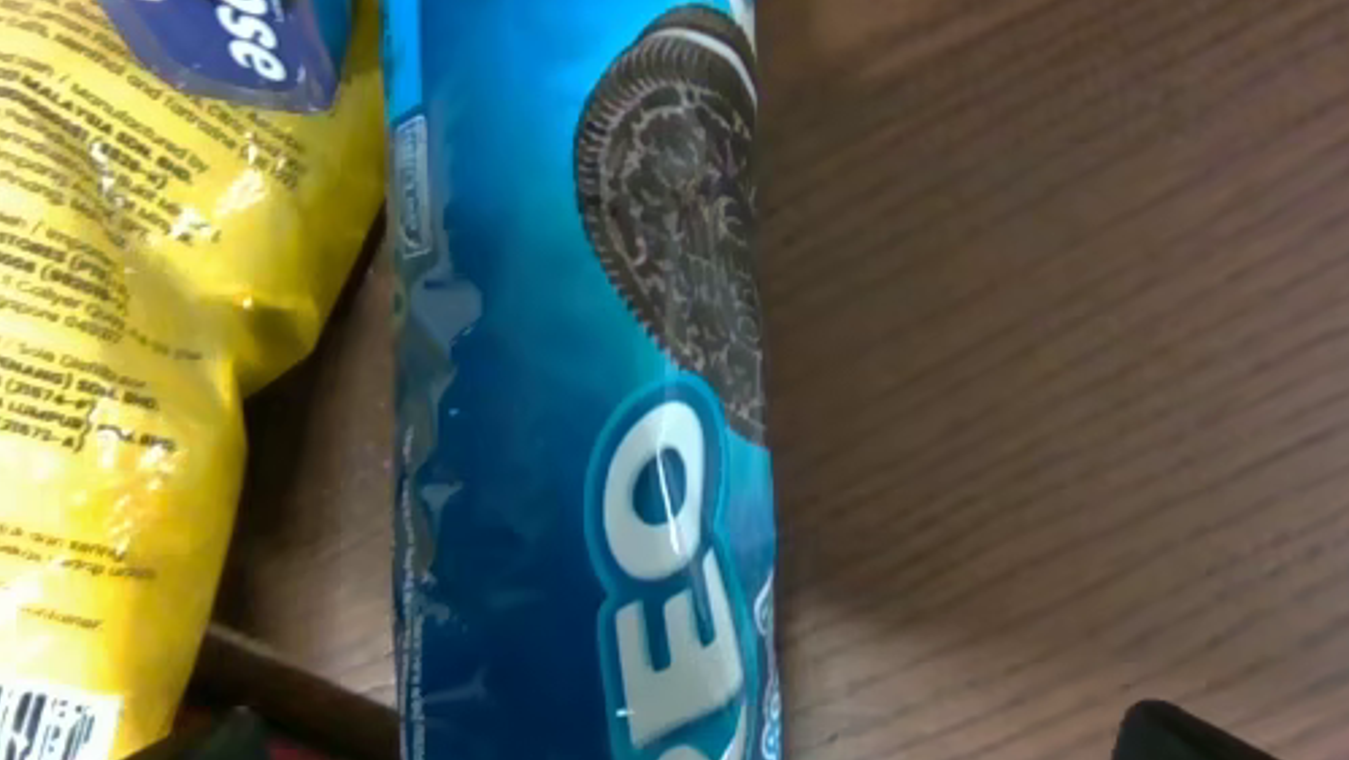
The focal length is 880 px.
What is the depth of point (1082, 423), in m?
0.121
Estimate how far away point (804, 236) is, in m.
0.123
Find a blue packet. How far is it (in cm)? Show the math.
Position in the image: (587, 520)
Edges: (403, 460), (765, 450)
Size in the image = √((765 − 403)² + (460 − 450)²) = 362 px
Real size ≈ 3.8 cm
Depth = focal length × real size / size in the image = 880 × 3.8 / 362 = 9.2 cm
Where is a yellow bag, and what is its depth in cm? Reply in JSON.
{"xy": [95, 228], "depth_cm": 9.5}
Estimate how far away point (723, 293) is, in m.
0.091
